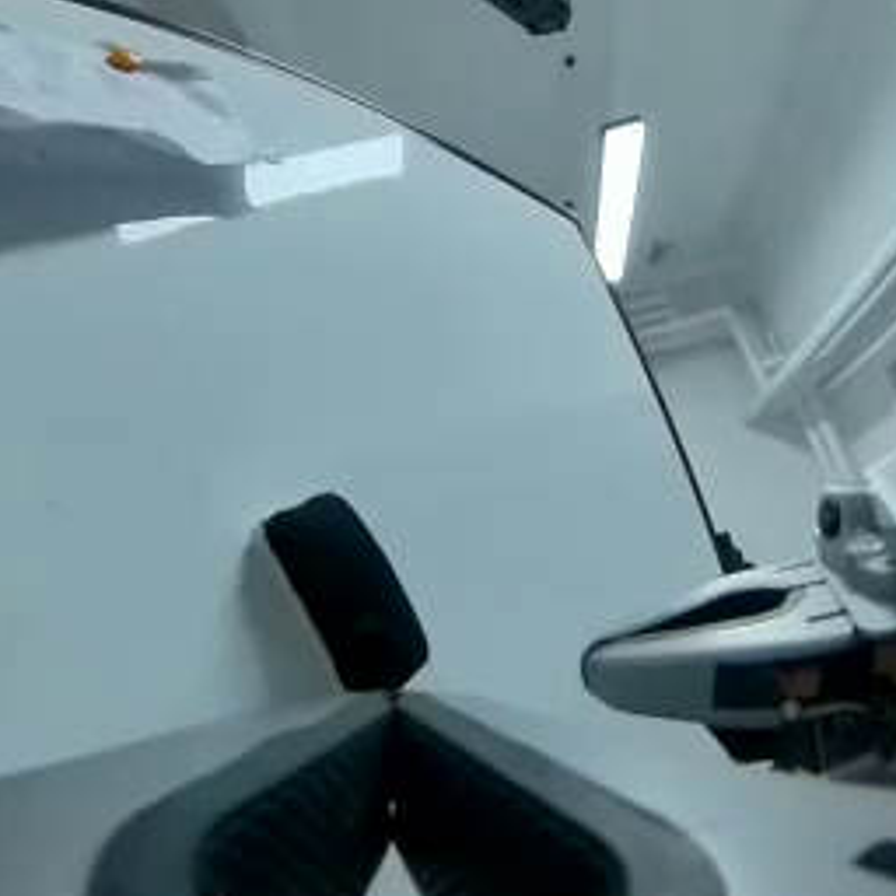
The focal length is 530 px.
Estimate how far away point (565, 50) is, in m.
2.204
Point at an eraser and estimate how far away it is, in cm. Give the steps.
Pixel: (348, 589)
Endpoints: (310, 616), (393, 570)
Apparent span = sqrt((393 - 310)^2 + (616 - 570)^2) = 95 px
True span ≈ 4.9 cm
Depth = focal length * true span / apparent span = 530 * 4.9 / 95 = 27.3 cm
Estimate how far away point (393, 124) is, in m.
0.609
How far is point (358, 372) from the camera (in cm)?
38.4
